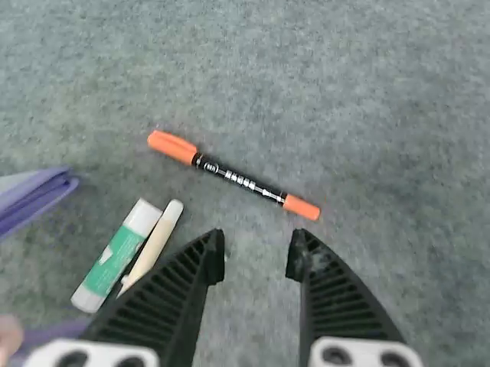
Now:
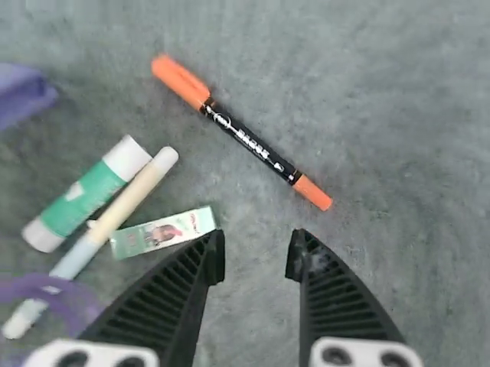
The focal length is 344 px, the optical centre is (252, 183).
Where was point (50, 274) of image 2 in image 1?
hidden
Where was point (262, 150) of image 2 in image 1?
[249, 182]
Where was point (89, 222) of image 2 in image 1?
[122, 279]
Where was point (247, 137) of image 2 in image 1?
[234, 174]
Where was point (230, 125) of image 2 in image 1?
[218, 169]
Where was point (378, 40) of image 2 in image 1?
[324, 71]
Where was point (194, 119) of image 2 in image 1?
[189, 172]
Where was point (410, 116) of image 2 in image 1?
[369, 122]
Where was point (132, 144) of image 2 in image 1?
[145, 205]
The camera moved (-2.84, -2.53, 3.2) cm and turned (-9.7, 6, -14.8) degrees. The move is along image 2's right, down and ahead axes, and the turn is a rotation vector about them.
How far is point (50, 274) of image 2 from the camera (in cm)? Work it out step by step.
Match in image 1: hidden, so can't triangulate
Depth ≈ 19.9 cm
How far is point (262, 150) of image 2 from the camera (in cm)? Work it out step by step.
Match in image 1: (249, 182)
Lens distortion: small
With the camera's turn undone = (249, 182) rotated by (9.7, -6, 14.8) degrees = (221, 118)
Shift in x = 221 − 262 = -41 px
Pixels from centre = 221 − 252 = -31 px
Depth = (focal length × move right − pixels from centre × move ahead) ÷ shift = (344 × (-2.84) − (-31) × 3.2) ÷ (-41) = (-976.96 − (-99.2)) ÷ (-41) = -877.76 ÷ (-41) = 21.4 cm
